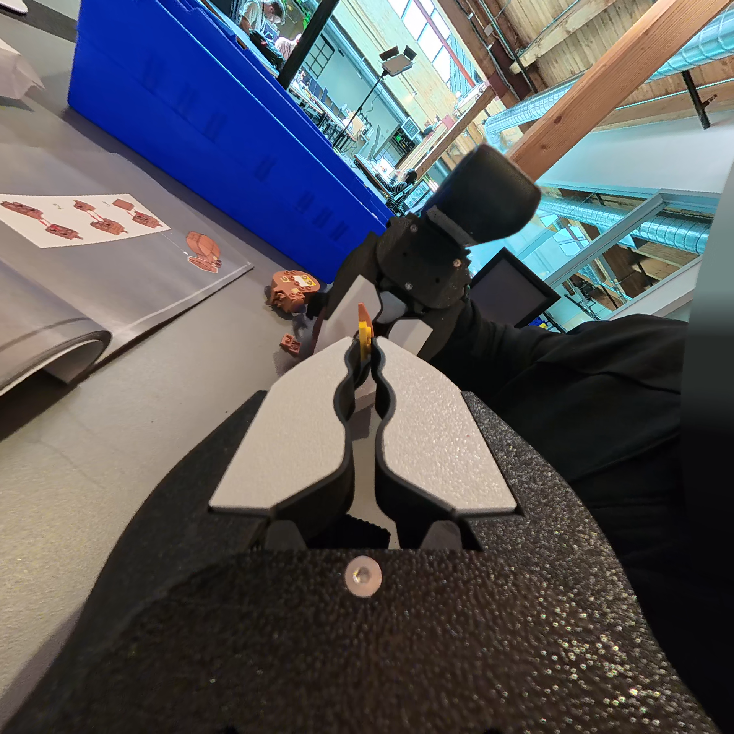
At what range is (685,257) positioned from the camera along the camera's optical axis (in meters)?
3.483

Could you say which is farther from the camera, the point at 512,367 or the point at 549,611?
the point at 512,367

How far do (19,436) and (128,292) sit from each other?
9.0 cm

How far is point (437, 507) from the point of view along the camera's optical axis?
63mm

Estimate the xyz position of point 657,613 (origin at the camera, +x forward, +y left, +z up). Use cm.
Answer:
(19.7, -18.6, -15.8)

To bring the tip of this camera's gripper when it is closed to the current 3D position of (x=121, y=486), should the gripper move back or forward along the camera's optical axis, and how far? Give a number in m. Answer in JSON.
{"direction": "back", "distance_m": 0.023}

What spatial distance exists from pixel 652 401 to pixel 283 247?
1.313 ft

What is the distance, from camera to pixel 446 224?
0.205m

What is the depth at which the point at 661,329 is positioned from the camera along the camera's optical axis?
0.325 meters

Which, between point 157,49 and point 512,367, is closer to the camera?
point 157,49

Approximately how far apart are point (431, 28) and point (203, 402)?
716.4 cm

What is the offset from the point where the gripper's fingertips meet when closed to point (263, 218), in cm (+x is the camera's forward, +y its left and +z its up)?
(18.2, 10.9, 14.6)

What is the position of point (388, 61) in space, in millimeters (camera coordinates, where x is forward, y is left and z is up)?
(3112, -218, 3084)

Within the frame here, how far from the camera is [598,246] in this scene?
2.733m

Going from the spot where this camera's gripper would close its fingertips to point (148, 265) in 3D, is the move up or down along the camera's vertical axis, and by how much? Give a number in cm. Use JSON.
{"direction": "up", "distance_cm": 5.3}

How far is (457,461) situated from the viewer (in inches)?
2.85

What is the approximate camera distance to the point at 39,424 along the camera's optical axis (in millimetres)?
114

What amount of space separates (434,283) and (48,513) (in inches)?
8.86

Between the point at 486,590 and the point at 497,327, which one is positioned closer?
the point at 486,590

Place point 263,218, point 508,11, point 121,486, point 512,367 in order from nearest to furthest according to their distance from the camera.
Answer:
point 121,486
point 263,218
point 512,367
point 508,11

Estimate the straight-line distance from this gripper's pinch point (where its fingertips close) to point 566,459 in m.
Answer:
0.266

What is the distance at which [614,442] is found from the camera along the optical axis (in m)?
0.277

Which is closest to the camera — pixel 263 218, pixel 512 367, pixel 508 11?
pixel 263 218

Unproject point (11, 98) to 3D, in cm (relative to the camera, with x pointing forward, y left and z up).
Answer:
(20.1, 23.3, 17.6)

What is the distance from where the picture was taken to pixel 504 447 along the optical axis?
0.076 meters

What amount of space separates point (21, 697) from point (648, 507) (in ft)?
1.109

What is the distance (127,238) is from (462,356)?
0.370 meters
